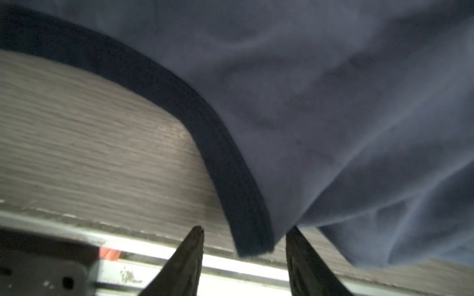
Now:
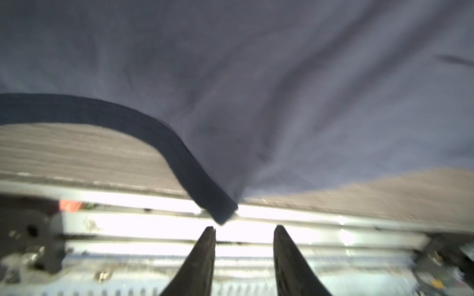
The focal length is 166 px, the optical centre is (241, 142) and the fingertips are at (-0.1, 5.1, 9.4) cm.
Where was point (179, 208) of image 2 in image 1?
[223, 266]
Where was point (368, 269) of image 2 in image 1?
out of view
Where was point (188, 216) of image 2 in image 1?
[231, 277]
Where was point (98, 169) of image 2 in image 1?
[149, 217]
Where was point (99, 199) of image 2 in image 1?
[142, 250]
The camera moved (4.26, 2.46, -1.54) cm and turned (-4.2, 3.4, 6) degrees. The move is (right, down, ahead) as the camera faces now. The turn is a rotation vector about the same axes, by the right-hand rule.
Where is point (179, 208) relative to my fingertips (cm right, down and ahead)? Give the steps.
Match in image 1: (223, 266)
Lens distortion: small
Corrected for the turn = (223, 266) rotated by (4.2, -3.4, -6) degrees = (226, 250)
Shift in x = 226 - 179 = 47 px
Pixels from centre = 226 - 241 = -15 px
Depth = (focal length * move right - pixels from centre * move ahead) / shift = (166 * 4.26 - (-15) * (-1.54)) / 47 = (707.16 - 23.1) / 47 = 684.06 / 47 = 14.6 cm
Right of the camera: about -5.5 cm
Down from the camera: about 5.5 cm
Offset = (right, down, depth) - fingertips = (-5.5, 5.5, 14.6) - (-0.1, 5.1, 9.4) = (-5.4, 0.4, 5.2) cm
Between the fingers? no
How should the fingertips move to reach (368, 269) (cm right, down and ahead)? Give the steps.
Match in image 1: out of view, so can't triangulate
Depth by eye: about 23.1 cm
Right of the camera: about 17.7 cm
Down from the camera: about 16.6 cm
Offset = (right, down, depth) - fingertips = (17.7, 16.6, 23.1) - (-0.1, 5.1, 9.4) = (17.8, 11.5, 13.7) cm
Between the fingers? no
